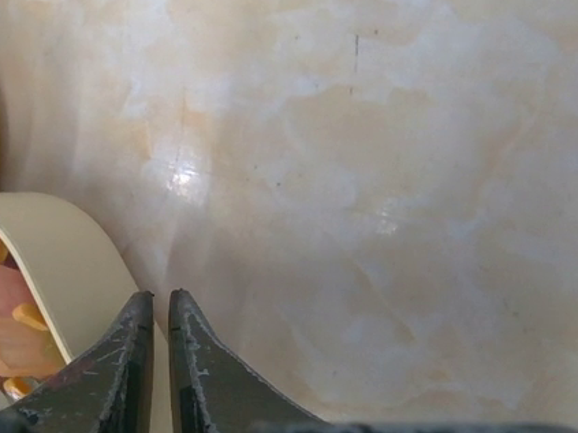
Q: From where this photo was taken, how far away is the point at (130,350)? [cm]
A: 10.1 centimetres.
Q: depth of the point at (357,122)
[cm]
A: 14.4 centimetres.
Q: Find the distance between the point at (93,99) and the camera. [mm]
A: 173 millimetres.
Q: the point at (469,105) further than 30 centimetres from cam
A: No.
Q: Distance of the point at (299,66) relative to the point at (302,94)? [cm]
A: 0.7 centimetres.
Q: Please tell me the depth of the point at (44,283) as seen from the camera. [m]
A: 0.139 metres.
